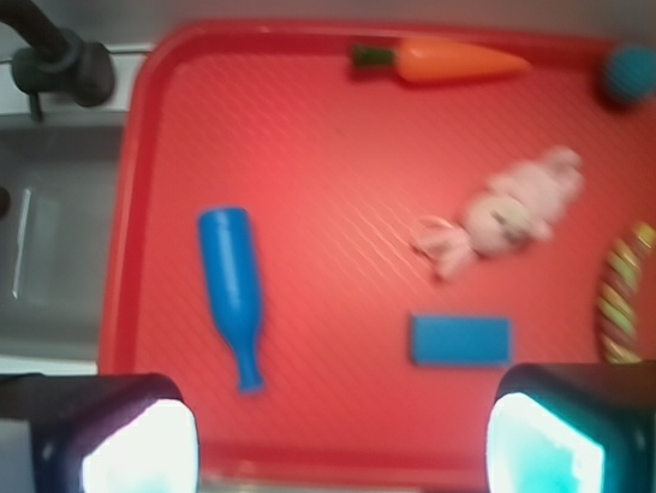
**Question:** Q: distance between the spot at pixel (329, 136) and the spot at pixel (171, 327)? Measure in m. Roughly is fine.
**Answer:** Looks like 0.17 meters.

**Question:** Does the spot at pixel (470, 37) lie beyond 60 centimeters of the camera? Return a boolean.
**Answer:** false

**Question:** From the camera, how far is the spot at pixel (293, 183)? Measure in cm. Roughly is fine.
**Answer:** Depth: 27 centimeters.

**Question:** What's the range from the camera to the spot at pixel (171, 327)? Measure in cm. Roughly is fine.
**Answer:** Its depth is about 26 centimeters.

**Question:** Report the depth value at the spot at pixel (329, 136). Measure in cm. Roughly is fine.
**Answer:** Roughly 28 centimeters.

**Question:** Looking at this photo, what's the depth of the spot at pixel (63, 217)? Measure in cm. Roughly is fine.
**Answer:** The spot at pixel (63, 217) sits about 28 centimeters away.

